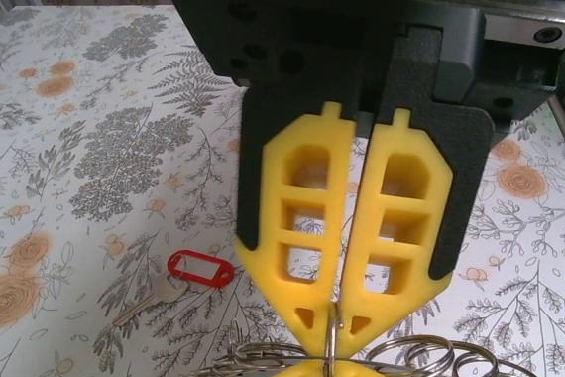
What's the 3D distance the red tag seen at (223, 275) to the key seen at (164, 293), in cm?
~4.2 centimeters
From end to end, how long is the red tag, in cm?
~5.1 centimeters
